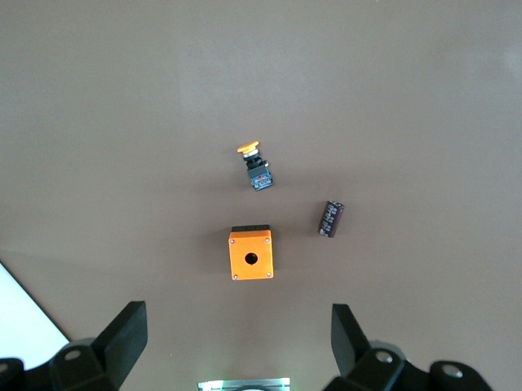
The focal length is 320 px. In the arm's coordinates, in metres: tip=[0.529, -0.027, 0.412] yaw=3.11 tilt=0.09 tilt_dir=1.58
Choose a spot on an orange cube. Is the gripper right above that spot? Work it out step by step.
Orange cube: pixel (250, 253)
Going straight down, the gripper lands at: (253, 184)
Error right in the image ≈ -0.007 m
Error up in the image ≈ -0.119 m
Image right, in the arm's axes = (cos(yaw), sin(yaw)) = (cos(3.11), sin(3.11)) = (-1.000, 0.032)
Image up, in the arm's axes = (-sin(yaw), cos(yaw)) = (-0.032, -1.000)
Move = error right × image right + error up × image up = -0.007 × (-1.000, 0.032) + (-0.119) × (-0.032, -1.000) = (0.011, 0.119) m
Goal = tip + move = (0.529, -0.027) + (0.011, 0.119) = (0.540, 0.092) m
Length of the move = √(0.011² + 0.119²) = 0.120 m
Lined up (within 0.02 m)? 0.120 ≥ 0.02, so no
